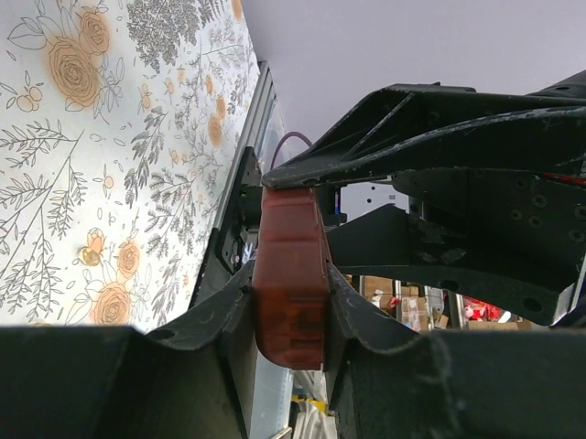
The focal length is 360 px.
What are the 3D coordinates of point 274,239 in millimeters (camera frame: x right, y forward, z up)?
(-7, 124, -6)

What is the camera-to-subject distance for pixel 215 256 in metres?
0.450

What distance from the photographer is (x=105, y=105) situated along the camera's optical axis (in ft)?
0.873

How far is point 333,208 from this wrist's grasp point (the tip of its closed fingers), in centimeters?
32.5

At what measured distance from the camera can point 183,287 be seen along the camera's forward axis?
0.376 metres

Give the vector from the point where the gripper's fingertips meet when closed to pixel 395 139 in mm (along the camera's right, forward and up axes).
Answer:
(48, 13, 57)

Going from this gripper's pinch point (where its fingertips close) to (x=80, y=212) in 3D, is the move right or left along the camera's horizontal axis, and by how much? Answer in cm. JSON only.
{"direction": "left", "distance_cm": 14.5}

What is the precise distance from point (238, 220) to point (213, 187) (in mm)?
68

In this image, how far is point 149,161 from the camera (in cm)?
32.0

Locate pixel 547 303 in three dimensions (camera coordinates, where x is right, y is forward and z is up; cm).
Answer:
(10.2, 14.3, -3.3)

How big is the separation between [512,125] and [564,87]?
0.316 ft

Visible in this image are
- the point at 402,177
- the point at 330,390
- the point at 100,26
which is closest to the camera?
the point at 330,390

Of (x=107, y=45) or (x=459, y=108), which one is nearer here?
(x=459, y=108)

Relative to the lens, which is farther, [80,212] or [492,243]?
[80,212]

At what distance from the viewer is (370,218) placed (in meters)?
0.204

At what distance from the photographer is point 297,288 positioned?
103 mm

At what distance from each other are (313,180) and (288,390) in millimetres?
789

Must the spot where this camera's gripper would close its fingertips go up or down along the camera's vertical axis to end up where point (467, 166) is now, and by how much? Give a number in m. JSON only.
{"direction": "up", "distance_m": 0.040}

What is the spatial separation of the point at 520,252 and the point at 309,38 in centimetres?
58.6

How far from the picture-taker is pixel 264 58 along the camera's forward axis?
2.187 ft

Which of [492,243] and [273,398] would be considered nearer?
[492,243]

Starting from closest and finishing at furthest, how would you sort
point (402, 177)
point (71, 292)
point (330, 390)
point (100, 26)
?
point (330, 390)
point (402, 177)
point (71, 292)
point (100, 26)

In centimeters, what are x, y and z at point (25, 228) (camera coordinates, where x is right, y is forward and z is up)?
(-15.5, 20.4, -0.3)

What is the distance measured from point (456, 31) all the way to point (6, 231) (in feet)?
2.191

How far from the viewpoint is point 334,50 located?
642 millimetres

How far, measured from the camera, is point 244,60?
55.7 cm

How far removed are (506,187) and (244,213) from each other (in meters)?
0.389
